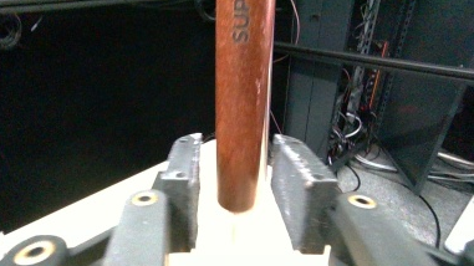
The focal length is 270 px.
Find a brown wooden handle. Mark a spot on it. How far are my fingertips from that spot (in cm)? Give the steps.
Where the fingertips would meet: pixel (231, 151), depth ≈ 11.2 cm
Brown wooden handle: pixel (245, 1), depth ≈ 8.0 cm
Forward = object depth - fingertip depth = 8.0 - 11.2 = -3.2 cm
Right of the fingertips ≈ 0.2 cm
Down from the fingertips ≈ -4.6 cm
Distance = √(forward² + right² + down²) = √((-3.2)² + 0.2² + (-4.6)²) = 5.6 cm
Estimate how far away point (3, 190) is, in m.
0.933
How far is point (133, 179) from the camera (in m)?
0.577
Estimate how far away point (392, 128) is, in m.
1.598
